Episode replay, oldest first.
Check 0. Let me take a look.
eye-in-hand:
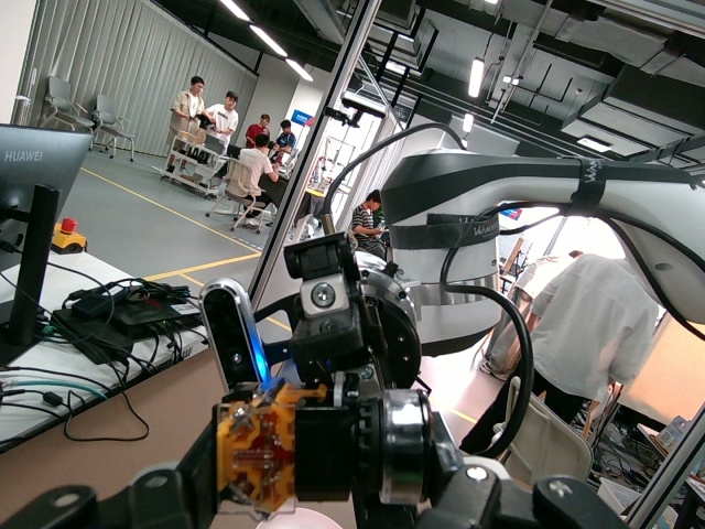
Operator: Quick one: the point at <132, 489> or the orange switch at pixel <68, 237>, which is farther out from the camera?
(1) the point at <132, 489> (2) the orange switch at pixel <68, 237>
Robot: (2) the orange switch at pixel <68, 237>
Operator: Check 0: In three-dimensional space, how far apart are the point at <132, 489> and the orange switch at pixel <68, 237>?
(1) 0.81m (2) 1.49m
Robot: (2) 1.49m
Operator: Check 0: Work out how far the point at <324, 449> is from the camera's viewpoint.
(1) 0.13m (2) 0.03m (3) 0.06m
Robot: (1) 0.13m
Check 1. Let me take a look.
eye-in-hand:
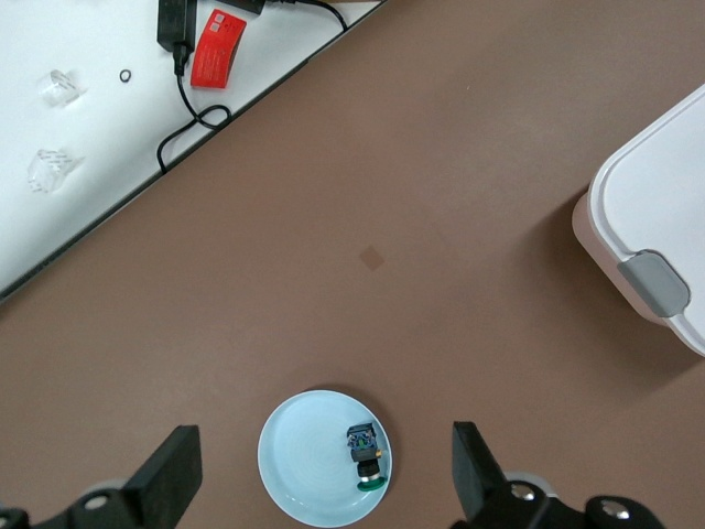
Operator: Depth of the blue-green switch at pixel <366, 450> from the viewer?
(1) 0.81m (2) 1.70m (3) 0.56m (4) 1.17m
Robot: (3) 0.56m
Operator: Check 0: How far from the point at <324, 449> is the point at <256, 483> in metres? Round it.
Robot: 0.02m
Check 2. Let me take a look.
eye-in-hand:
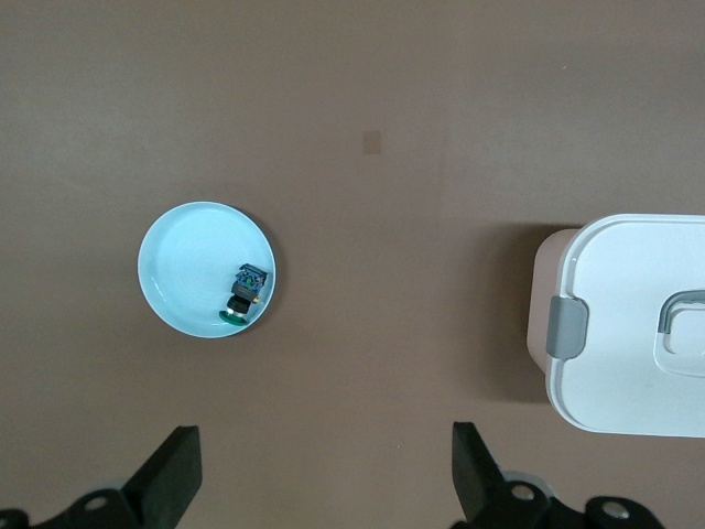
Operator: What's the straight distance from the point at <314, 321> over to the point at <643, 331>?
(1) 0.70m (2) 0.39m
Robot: (2) 0.39m
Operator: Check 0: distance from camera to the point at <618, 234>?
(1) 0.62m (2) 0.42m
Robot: (2) 0.42m
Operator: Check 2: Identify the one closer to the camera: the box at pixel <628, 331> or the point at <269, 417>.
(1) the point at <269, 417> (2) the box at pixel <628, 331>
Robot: (2) the box at pixel <628, 331>
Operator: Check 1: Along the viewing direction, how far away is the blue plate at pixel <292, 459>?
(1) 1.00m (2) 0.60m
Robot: (2) 0.60m
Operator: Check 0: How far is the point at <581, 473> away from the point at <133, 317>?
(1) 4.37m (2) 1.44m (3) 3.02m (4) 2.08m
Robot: (2) 1.44m
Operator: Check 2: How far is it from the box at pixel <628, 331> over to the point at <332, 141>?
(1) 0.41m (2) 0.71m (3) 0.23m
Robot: (1) 0.41m
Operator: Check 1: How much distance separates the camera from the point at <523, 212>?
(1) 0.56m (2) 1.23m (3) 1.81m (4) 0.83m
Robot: (1) 0.56m
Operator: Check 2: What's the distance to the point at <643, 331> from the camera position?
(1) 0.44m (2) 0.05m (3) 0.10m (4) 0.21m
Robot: (1) 0.44m
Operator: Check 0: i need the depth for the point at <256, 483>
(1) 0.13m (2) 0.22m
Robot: (1) 0.13m
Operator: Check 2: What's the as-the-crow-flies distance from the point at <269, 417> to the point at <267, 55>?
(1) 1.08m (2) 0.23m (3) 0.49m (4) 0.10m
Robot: (3) 0.49m
